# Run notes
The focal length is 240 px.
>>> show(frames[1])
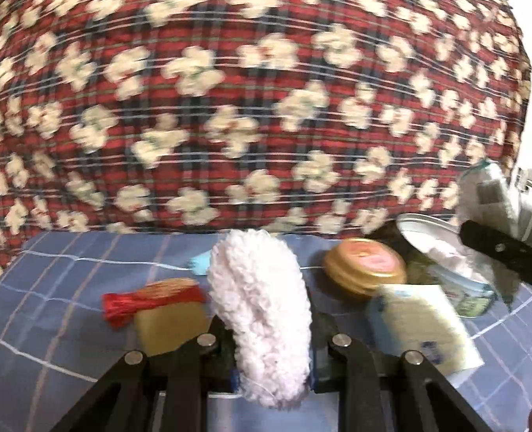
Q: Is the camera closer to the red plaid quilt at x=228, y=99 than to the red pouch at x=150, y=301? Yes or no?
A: no
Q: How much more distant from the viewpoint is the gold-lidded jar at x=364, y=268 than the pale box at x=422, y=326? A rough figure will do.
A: 10 cm
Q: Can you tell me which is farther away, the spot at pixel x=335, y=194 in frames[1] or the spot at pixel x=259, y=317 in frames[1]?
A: the spot at pixel x=335, y=194 in frames[1]
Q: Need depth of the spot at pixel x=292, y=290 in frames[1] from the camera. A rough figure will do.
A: 9 cm
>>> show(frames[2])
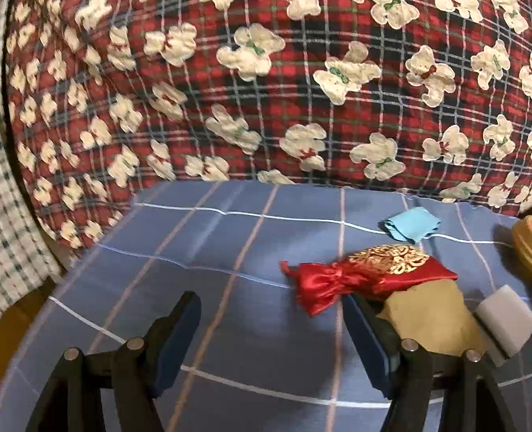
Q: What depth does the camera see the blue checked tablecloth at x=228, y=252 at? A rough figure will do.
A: 23 cm
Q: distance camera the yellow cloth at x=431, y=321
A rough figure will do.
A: 10 cm
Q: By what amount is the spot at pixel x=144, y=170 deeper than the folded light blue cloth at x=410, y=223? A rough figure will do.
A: 16 cm
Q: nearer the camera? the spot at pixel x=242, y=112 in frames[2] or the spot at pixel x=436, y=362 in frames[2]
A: the spot at pixel x=436, y=362 in frames[2]
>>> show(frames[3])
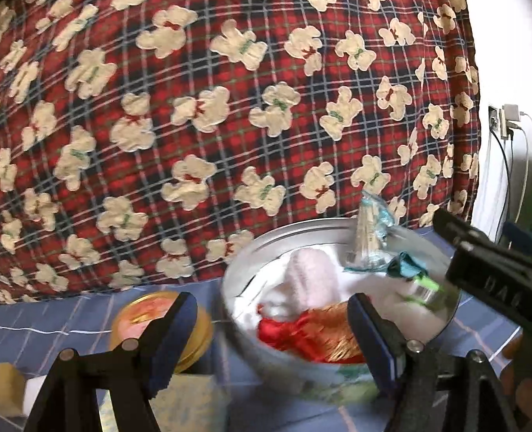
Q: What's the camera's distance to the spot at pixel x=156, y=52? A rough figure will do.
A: 22 cm
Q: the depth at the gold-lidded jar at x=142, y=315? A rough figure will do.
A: 22 cm
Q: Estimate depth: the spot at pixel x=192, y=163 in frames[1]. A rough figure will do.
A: 33 cm
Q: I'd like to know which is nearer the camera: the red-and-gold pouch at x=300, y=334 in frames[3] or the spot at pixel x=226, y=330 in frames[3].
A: the red-and-gold pouch at x=300, y=334 in frames[3]
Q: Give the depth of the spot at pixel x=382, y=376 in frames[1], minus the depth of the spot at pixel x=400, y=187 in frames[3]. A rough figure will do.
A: -33 cm
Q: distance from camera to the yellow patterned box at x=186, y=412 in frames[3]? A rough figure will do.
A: 11 cm
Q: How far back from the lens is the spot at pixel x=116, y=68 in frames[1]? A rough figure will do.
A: 24 cm
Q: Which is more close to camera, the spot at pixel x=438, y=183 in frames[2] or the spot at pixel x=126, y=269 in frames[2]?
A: the spot at pixel x=126, y=269 in frames[2]
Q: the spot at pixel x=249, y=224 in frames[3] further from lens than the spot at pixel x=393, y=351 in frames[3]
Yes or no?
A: yes
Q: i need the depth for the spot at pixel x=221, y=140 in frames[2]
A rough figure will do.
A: 33 cm
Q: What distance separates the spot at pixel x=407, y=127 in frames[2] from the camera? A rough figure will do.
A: 24 cm
